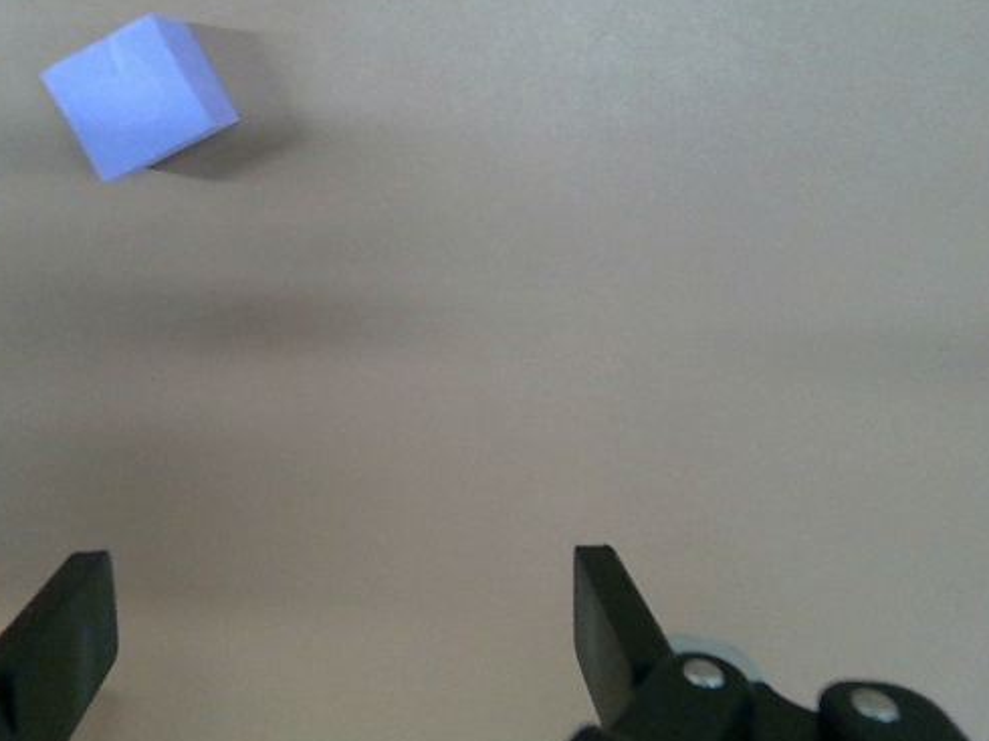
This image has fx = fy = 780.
Q1. Lining up with the blue block at (140, 93) — what's the left/right and up/down move for the gripper? Report lengths in centimeters. Round it.
A1. Needs 11 cm to the left and 12 cm up to point at the blue block at (140, 93).

Q2. how far is the blue block at (140, 93) in front of gripper along the direction its pointing
Report lengths in centimeters. Round it.
A2. About 22 cm along the axis.

